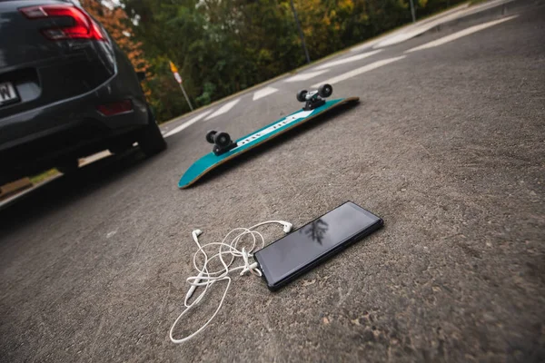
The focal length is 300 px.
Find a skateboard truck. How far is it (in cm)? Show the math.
Pixel: (314, 96)
Edge pixels: (299, 101), (332, 89)
Size in pixels = √((332 − 299)² + (101 − 89)²) = 35 px
Actual size ≈ 16.5 cm
Distance from the camera = focal length × actual size ÷ size in pixels = 300 × 16.5 ÷ 35 = 141.4 cm
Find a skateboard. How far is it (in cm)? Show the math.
Pixel: (262, 135)
Edge pixels: (178, 182), (358, 97)
Size in pixels = √((358 − 178)² + (182 − 97)²) = 199 px
Actual size ≈ 81.7 cm
Distance from the camera = focal length × actual size ÷ size in pixels = 300 × 81.7 ÷ 199 = 123.2 cm
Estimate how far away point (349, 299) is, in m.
0.545
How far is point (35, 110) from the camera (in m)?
1.118
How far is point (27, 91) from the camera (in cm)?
110.8
